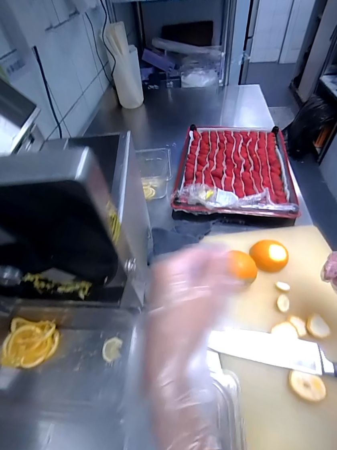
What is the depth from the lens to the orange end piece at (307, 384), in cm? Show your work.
Opposite edges: (288, 383), (326, 392)
Real span parallel to the image plane ≈ 6.6 cm
Span in pixels = √((326 − 288)² + (392 − 383)²) = 39 px
Focal length ≈ 230 px
Distance from the camera = focal length × real span ÷ span in pixels = 230 × 6.6 ÷ 39 = 38.9 cm
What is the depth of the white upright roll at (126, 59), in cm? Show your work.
Opposite edges: (114, 22), (136, 108)
Real span parallel to the image plane ≈ 41.2 cm
Span in pixels = √((136 − 114)² + (108 − 22)²) = 89 px
Distance from the camera = focal length × real span ÷ span in pixels = 230 × 41.2 ÷ 89 = 106.5 cm
